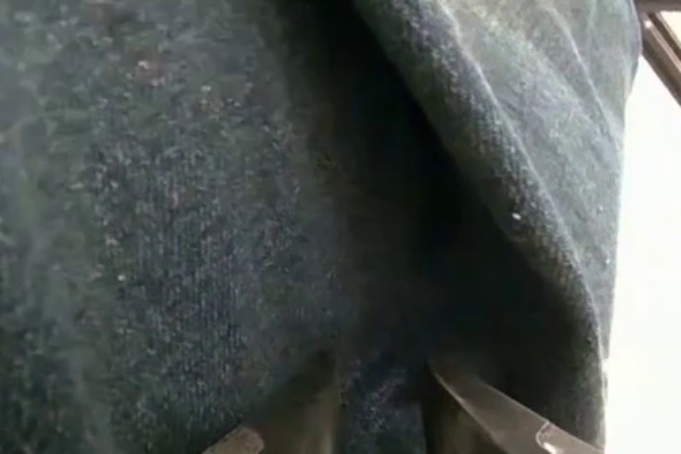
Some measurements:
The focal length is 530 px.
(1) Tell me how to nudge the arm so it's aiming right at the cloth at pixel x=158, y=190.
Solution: Jog 3.8cm left and 4.2cm up.
